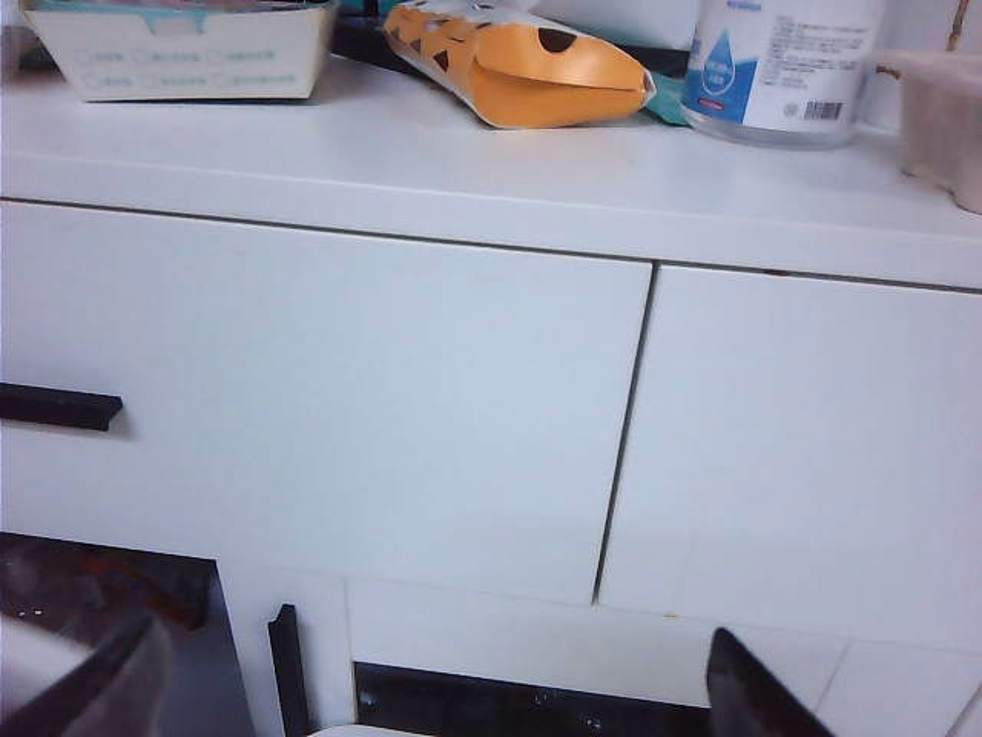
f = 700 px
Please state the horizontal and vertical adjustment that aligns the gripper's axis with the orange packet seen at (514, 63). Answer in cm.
Right by 1.0 centimetres; up by 3.5 centimetres.
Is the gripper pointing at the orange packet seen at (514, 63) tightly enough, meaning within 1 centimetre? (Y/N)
N.
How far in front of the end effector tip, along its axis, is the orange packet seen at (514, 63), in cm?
Roughly 26.2 centimetres.
